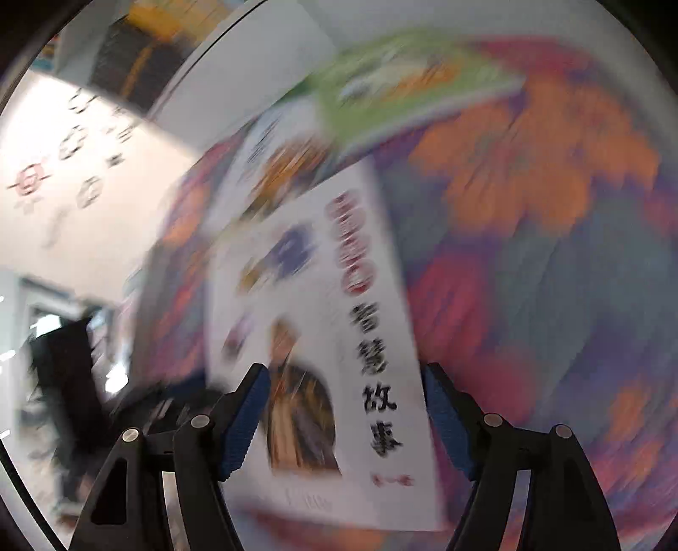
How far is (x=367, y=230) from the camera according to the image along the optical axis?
15.6 centimetres

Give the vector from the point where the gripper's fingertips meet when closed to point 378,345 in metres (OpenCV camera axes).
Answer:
(0.018, -0.013, 0.005)

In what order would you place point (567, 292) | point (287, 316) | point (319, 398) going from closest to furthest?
point (567, 292) → point (319, 398) → point (287, 316)

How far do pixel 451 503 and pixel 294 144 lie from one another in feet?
0.99

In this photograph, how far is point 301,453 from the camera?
0.460 feet

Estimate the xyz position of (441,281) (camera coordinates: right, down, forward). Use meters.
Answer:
(0.050, -0.009, 0.125)

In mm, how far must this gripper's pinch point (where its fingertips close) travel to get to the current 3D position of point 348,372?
10

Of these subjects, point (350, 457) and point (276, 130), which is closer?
point (350, 457)

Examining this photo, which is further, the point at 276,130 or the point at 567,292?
the point at 276,130

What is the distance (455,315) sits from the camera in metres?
0.12

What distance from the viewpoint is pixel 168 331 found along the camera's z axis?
0.930ft

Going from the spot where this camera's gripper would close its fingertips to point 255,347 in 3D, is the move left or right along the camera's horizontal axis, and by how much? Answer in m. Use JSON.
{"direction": "left", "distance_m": 0.064}

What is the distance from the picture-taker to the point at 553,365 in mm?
85

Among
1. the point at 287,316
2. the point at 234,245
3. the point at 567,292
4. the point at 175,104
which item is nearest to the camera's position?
the point at 567,292

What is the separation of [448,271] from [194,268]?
0.917ft

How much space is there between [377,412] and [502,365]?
0.07m

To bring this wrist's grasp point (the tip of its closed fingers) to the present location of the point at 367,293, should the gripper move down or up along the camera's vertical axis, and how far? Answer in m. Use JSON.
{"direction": "up", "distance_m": 0.040}

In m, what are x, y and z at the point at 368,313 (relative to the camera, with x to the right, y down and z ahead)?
(0.014, 0.007, 0.142)

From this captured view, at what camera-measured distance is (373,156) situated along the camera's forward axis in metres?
0.17

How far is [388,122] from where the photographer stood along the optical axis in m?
0.17

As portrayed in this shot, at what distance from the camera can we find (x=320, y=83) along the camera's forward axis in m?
0.23

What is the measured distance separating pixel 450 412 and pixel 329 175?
17.8cm

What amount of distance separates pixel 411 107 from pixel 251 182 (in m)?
0.17

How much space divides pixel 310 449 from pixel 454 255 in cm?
13.7

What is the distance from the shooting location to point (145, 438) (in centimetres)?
6.4

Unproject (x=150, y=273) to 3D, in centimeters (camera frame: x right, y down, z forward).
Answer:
(-26.6, -3.8, 29.1)

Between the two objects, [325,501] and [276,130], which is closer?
[325,501]
